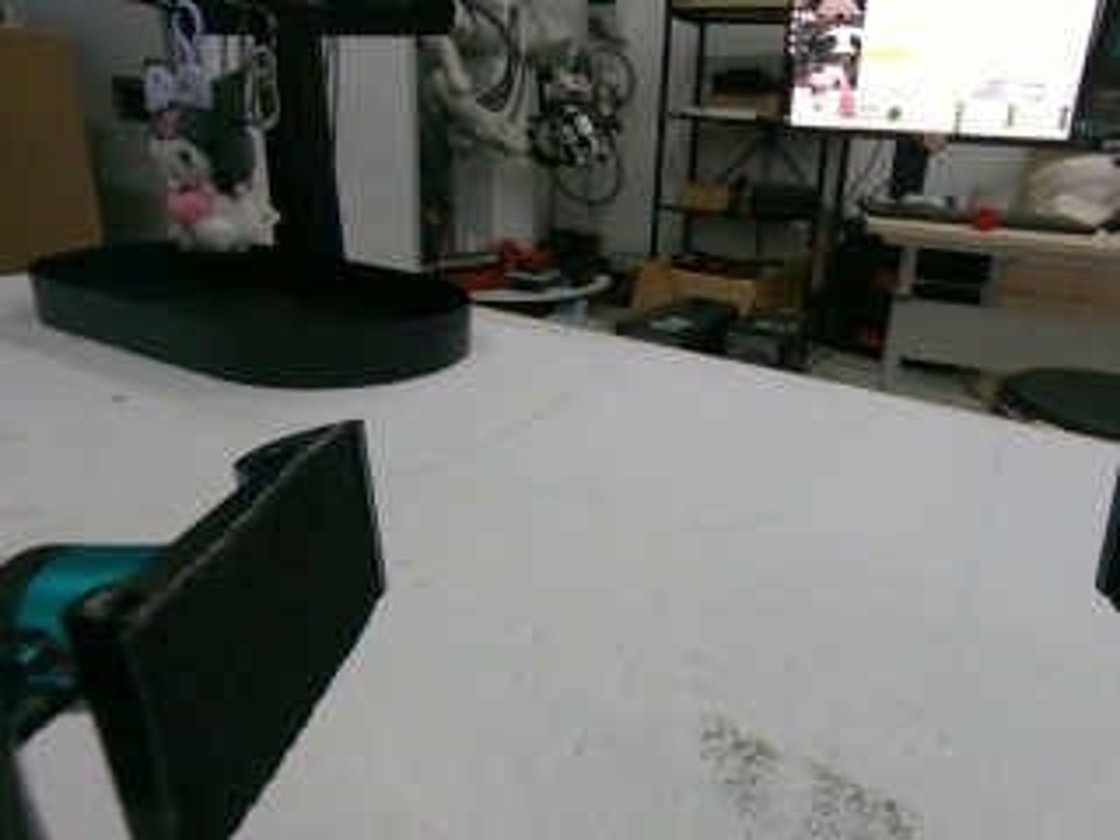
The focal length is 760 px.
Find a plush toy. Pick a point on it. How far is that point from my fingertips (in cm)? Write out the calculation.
Where the fingertips would meet: at (718, 463), depth ~ 11.2 cm
Plush toy: at (201, 148), depth ~ 48.9 cm
Forward = object depth - fingertip depth = 48.9 - 11.2 = 37.7 cm
Right of the fingertips ~ -30.4 cm
Down from the fingertips ~ -18.1 cm
Distance = sqrt(forward**2 + right**2 + down**2) = sqrt(37.7**2 + (-30.4)**2 + (-18.1)**2) = 51.7 cm
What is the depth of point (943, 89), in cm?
157.9
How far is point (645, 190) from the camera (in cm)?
332.9
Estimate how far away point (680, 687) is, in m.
0.194
